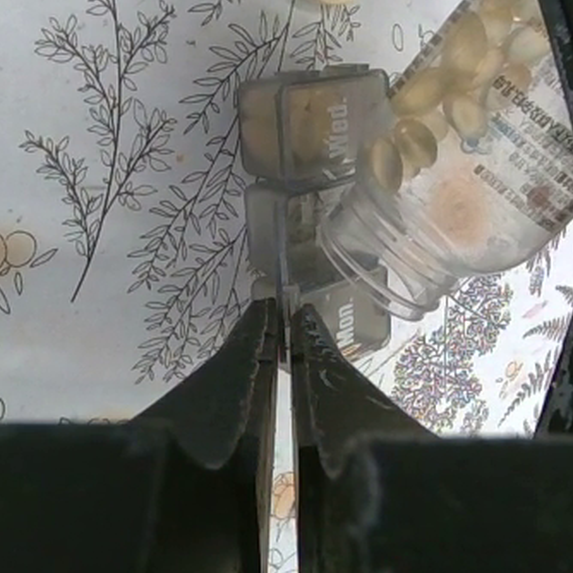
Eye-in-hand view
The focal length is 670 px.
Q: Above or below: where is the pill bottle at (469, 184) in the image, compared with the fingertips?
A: Above.
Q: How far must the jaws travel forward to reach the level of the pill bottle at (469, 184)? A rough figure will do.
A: 2cm.
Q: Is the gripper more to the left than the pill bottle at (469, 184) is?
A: Yes.
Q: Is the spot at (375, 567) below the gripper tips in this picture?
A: Yes.
